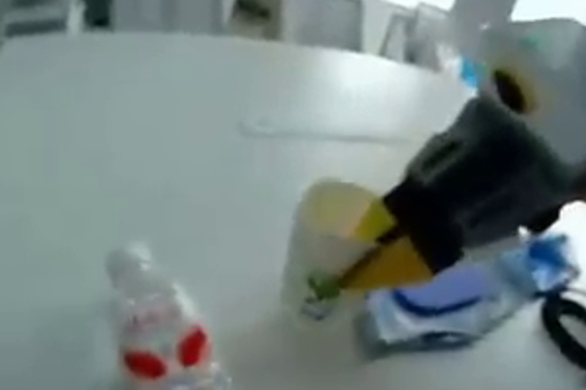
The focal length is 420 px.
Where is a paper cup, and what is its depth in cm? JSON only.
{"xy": [324, 249], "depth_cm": 22.5}
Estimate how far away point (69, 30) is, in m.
1.76
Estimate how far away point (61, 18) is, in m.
1.67
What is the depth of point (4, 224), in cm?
28.6
